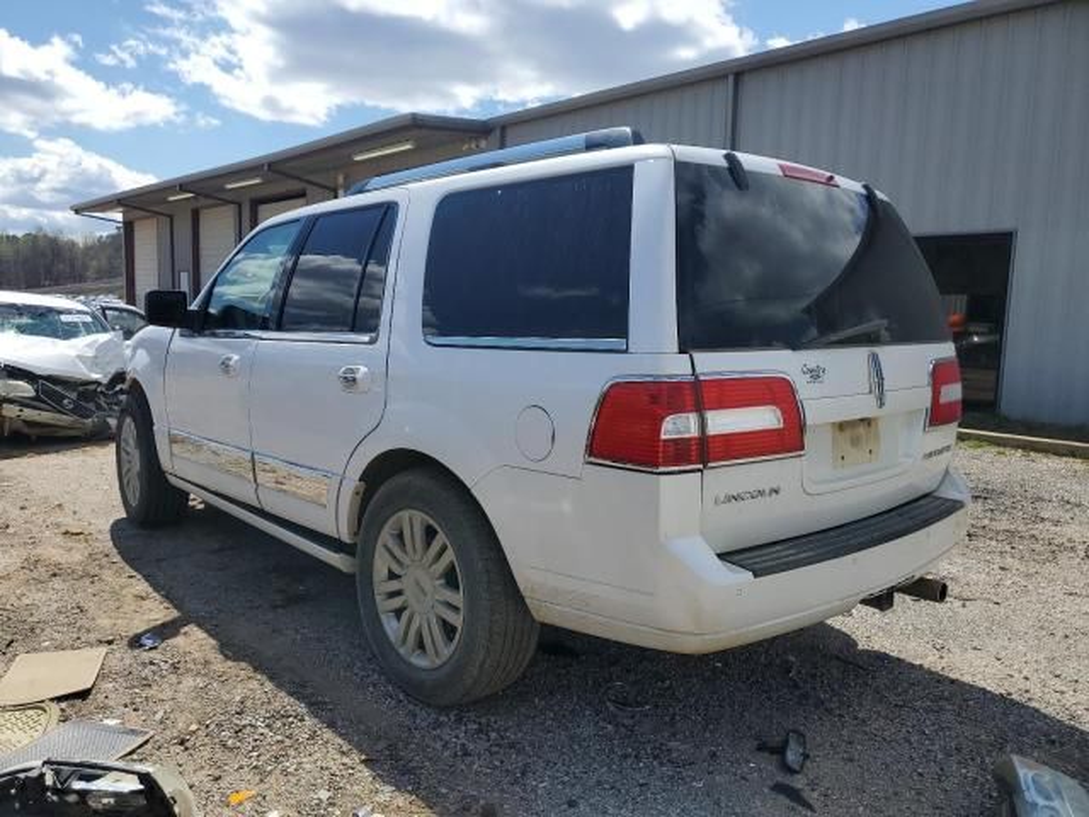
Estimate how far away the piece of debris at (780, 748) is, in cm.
300.2
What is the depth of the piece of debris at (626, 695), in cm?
338.5
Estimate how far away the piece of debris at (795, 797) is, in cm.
274.4
